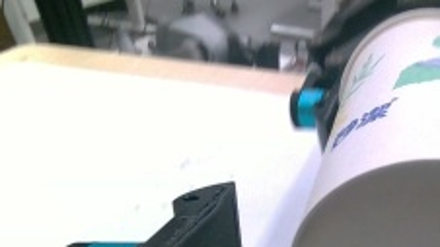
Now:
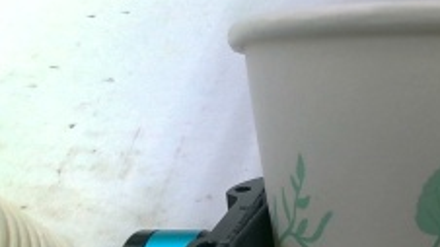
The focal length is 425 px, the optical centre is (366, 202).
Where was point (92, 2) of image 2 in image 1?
[138, 197]
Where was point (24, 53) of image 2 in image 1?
[77, 233]
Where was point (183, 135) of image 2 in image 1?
out of view
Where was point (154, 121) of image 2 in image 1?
out of view
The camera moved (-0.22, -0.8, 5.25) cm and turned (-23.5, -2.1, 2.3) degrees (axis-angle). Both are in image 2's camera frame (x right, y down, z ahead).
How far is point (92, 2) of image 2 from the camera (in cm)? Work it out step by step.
In image 1: (138, 197)
Lens distortion: small
Corrected for the turn = (138, 197) rotated by (23.5, 2.1, -2.3) degrees = (135, 23)
Shift in x = 135 − 92 = 43 px
Pixels from centre = 135 − 366 = -231 px
Depth = (focal length × move right − pixels from centre × move ahead) / shift = (425 × (-0.22) − (-231) × 5.25) / 43 = (-93.5 − (-1212.75)) / 43 = 1119.25 / 43 = 26.0 cm
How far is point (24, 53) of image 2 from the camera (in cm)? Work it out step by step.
In image 1: (77, 233)
Lens distortion: small
Corrected for the turn = (77, 233) rotated by (23.5, 2.1, -2.3) degrees = (84, 66)
Shift in x = 84 − 24 = 60 px
Pixels from centre = 84 − 366 = -282 px
Depth = (focal length × move right − pixels from centre × move ahead) / shift = (425 × (-0.22) − (-282) × 5.25) / 60 = (-93.5 − (-1480.5)) / 60 = 1387 / 60 = 23.1 cm
